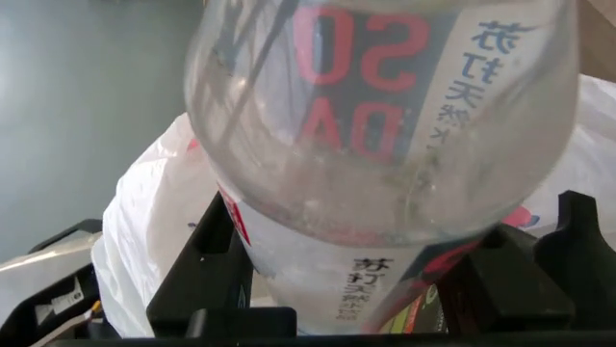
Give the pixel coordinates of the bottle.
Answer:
[386, 145]

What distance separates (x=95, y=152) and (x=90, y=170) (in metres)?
0.08

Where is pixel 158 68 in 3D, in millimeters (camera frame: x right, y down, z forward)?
(-638, -436, 1333)

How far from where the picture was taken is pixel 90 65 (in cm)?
135.2

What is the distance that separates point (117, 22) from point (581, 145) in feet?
5.97

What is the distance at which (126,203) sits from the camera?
15.5 centimetres

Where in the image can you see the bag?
(144, 240)

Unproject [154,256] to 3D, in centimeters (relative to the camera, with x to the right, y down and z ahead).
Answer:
(-6.6, 3.7, 13.4)

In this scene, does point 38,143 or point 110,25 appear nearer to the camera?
point 38,143

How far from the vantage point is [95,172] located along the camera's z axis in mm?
1080

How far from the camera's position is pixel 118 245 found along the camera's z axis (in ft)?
0.55

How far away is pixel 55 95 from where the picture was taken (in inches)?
50.09

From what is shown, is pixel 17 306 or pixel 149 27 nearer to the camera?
pixel 17 306

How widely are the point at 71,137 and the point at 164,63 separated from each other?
467 millimetres

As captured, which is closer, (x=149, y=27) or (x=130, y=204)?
(x=130, y=204)

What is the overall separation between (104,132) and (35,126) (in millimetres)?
289

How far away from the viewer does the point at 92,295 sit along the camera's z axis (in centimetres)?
69.4

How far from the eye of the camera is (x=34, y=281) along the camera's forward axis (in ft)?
2.36

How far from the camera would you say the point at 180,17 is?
150.7 cm
